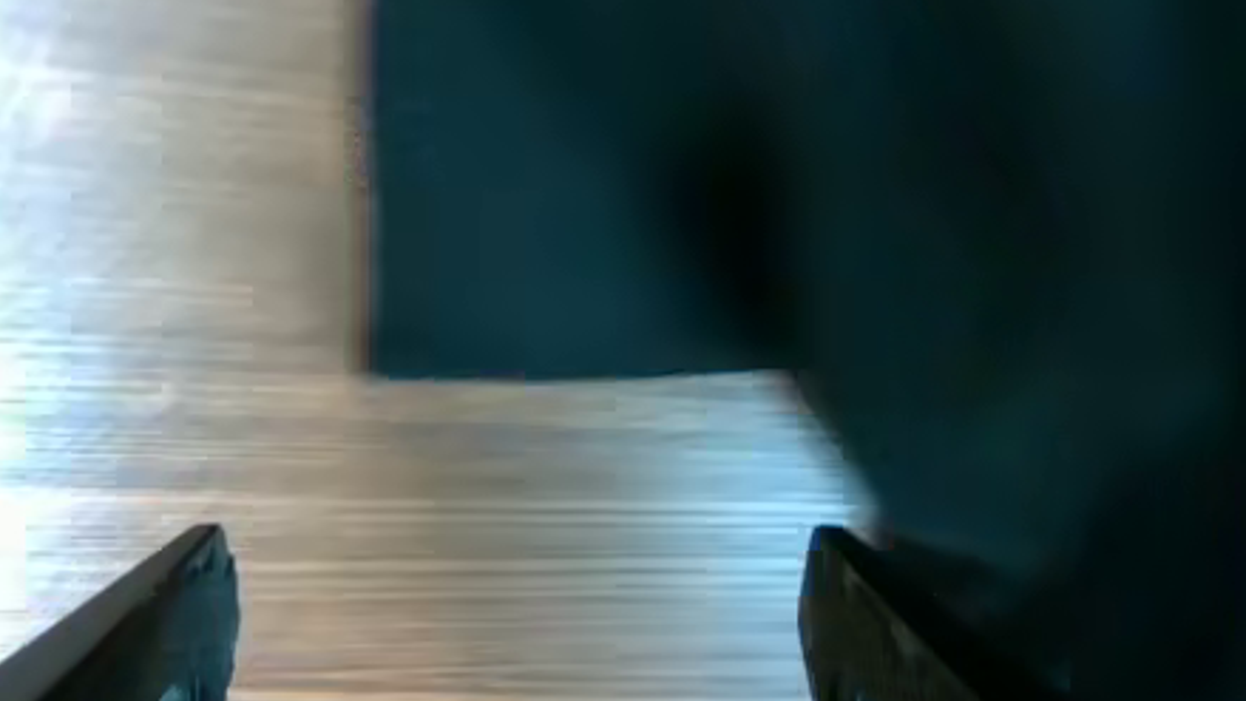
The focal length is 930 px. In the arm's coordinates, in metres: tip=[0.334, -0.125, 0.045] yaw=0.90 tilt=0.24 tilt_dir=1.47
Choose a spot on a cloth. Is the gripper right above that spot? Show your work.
Cloth: at (895, 106)
Where the gripper would land: (446, 341)
Error right in the picture ≈ 0.074 m
Error up in the picture ≈ 0.037 m
Picture right, in the arm's axes = (cos(yaw), sin(yaw)) = (cos(0.90), sin(0.90)) = (0.622, 0.783)
Picture up, in the arm's axes = (-sin(yaw), cos(yaw)) = (-0.783, 0.622)
Move = error right × picture right + error up × picture up = 0.074 × (0.622, 0.783) + 0.037 × (-0.783, 0.622) = (0.017, 0.081) m
New position = tip + move = (0.334, -0.125) + (0.017, 0.081) = (0.351, -0.044) m
Length of the move = √(0.017² + 0.081²) = 0.083 m
Lined up (within 0.02 m)? 0.083 ≥ 0.02, so no
